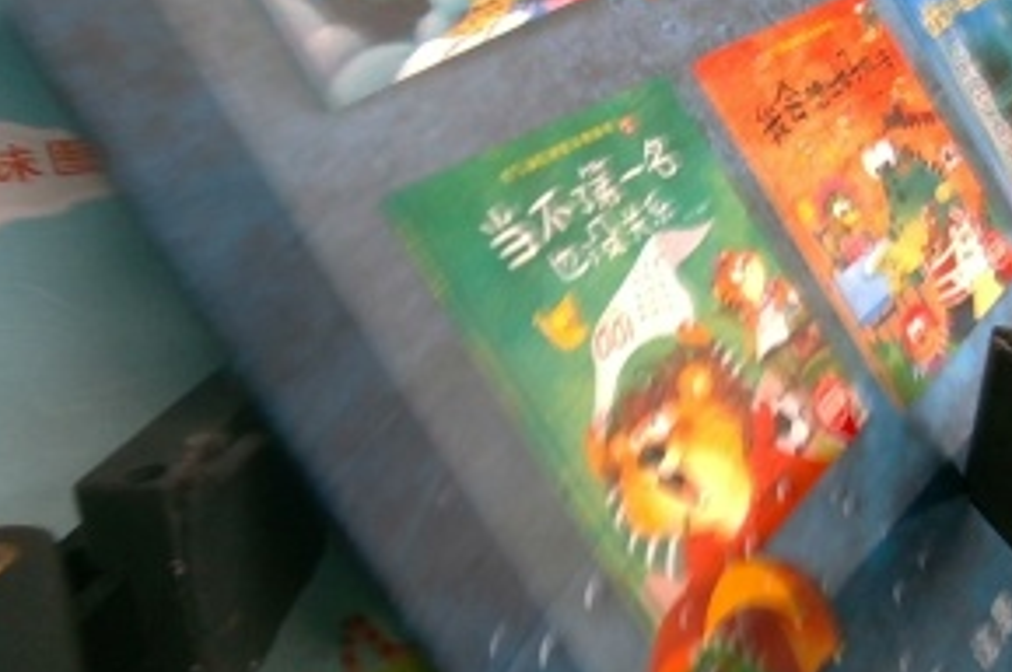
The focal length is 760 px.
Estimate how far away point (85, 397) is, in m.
0.110
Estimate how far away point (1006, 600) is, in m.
0.091
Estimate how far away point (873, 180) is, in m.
0.109
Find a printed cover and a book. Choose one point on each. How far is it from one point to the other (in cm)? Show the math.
Printed cover: pixel (912, 243), depth: about 10.9 cm
Book: pixel (635, 323), depth: about 8.5 cm
Difference in the image plane: about 4.3 cm
Depth difference = 10.9 - 8.5 = 2.4 cm
Total distance = sqrt(difference in the image plane^2 + depth difference^2) = sqrt(4.3^2 + 2.4^2) = 4.9 cm
